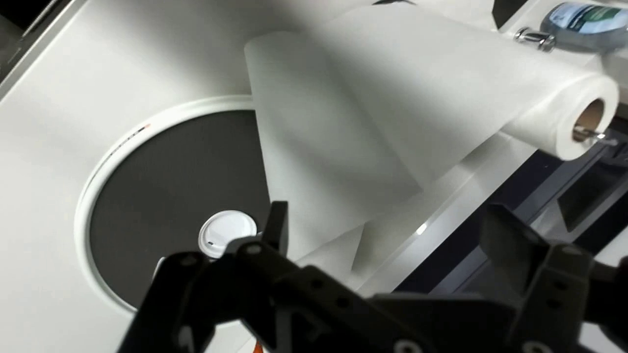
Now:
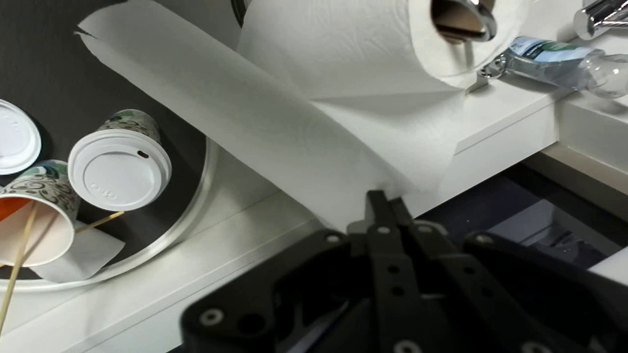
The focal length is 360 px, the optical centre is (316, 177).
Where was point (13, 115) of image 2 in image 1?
[232, 218]
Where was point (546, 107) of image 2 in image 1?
[596, 61]
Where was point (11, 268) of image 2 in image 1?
hidden
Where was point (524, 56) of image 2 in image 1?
[568, 28]
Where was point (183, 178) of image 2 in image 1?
hidden
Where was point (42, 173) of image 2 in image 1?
hidden
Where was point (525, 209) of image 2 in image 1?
hidden
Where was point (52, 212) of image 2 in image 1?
hidden
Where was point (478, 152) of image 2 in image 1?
hidden
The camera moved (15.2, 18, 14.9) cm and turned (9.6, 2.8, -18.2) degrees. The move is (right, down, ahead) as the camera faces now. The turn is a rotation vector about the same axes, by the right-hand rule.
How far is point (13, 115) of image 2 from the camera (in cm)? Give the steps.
Match in image 1: (232, 218)
Lens distortion: small
Without the rotation = (232, 218) rotated by (-9.6, -2.8, 18.2) degrees = (192, 248)
Shift in x = 192 - 13 = 179 px
Pixels from centre = 192 - 316 = -124 px
Depth = (focal length × move right - pixels from centre × move ahead) / shift = (360 × 15.2 - (-124) × 14.9) / 179 = (5472 - (-1847.6)) / 179 = 7319.6 / 179 = 40.9 cm
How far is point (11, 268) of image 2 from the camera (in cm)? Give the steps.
Match in image 1: hidden, so can't triangulate
Depth by eye ≈ 48.5 cm
